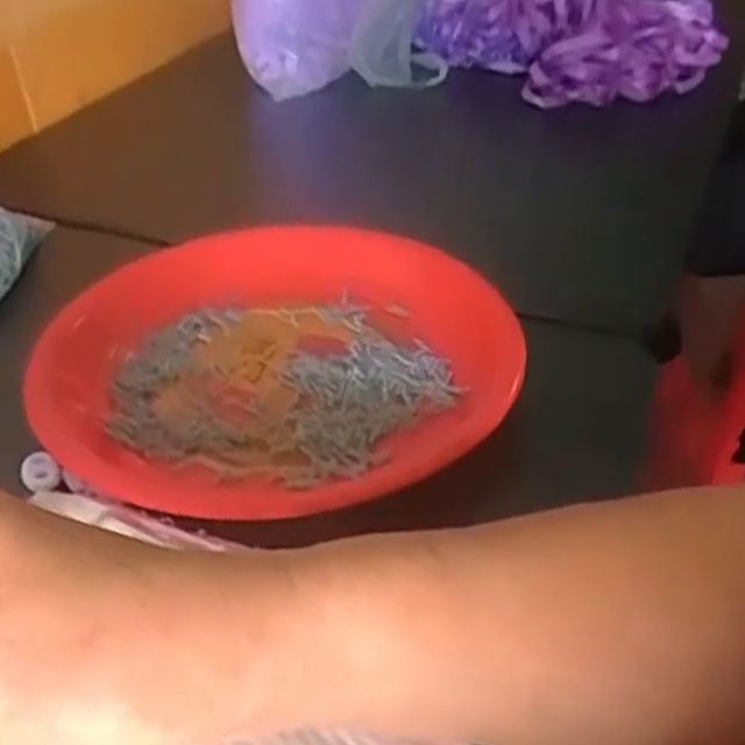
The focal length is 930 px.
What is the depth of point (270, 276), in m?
0.45
